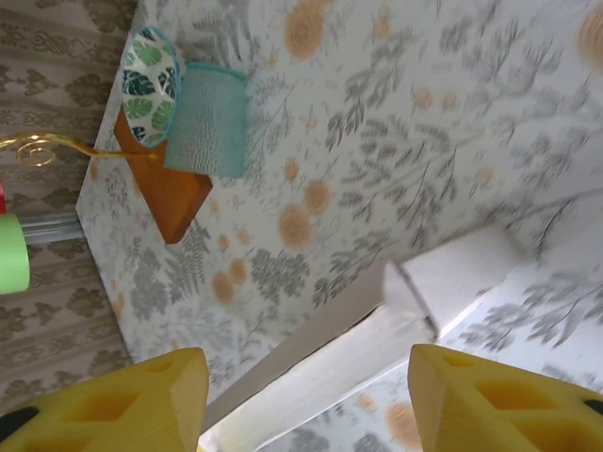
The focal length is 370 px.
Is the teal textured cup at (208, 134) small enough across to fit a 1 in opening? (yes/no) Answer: No
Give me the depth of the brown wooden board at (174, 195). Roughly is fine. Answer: In this image, the depth of the brown wooden board at (174, 195) is roughly 0.46 m.
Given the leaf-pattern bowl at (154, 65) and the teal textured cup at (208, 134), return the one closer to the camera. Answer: From the camera's viewpoint, the closer of the leaf-pattern bowl at (154, 65) and the teal textured cup at (208, 134) is the teal textured cup.
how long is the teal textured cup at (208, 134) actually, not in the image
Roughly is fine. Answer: At full length, the teal textured cup at (208, 134) measures close to 0.10 m.
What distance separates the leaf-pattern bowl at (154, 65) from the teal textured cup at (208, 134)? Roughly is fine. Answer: The distance of the leaf-pattern bowl at (154, 65) from the teal textured cup at (208, 134) is about 0.17 m.
